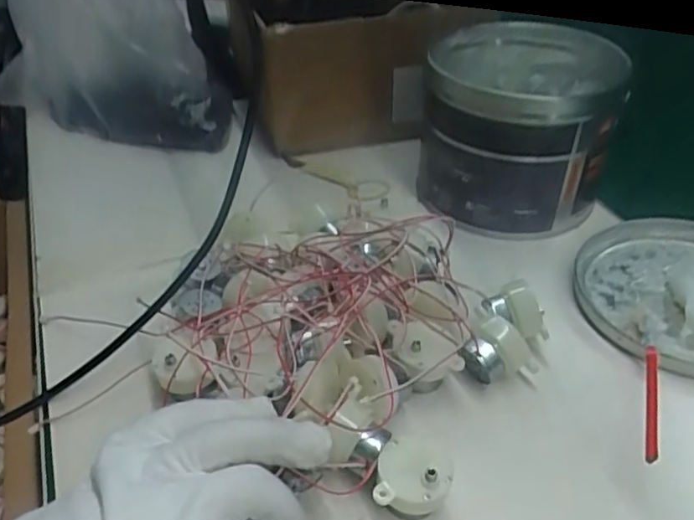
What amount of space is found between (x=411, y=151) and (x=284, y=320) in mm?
269

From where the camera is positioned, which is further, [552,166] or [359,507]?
[552,166]

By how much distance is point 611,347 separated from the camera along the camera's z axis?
13.92 inches

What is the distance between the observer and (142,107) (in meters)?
0.509

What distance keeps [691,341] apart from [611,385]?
69mm

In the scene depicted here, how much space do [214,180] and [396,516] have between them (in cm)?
33.7

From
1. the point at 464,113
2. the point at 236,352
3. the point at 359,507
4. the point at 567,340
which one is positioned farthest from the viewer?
the point at 464,113

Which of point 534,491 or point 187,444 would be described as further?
point 534,491

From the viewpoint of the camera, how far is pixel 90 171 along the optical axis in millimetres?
555

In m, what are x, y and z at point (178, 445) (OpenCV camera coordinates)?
(-0.067, 0.073, 0.251)

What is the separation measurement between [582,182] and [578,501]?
0.223 metres

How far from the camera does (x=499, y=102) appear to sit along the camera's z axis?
0.376 meters

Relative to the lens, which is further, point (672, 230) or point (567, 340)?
point (672, 230)

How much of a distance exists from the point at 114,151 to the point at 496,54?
318mm

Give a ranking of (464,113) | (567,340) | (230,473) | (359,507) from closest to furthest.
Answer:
1. (230,473)
2. (359,507)
3. (567,340)
4. (464,113)

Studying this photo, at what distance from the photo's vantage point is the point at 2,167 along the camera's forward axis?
1.969 feet

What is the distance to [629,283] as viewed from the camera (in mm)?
403

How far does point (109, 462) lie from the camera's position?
248 mm

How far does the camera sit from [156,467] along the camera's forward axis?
0.803 feet

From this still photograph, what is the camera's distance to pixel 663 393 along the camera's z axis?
0.321m

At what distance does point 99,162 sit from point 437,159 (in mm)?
295

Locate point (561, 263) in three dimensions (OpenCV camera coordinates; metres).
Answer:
(0.138, 0.002, 0.418)

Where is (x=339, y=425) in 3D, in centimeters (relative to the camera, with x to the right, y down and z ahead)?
(-0.4, 7.2, 27.8)
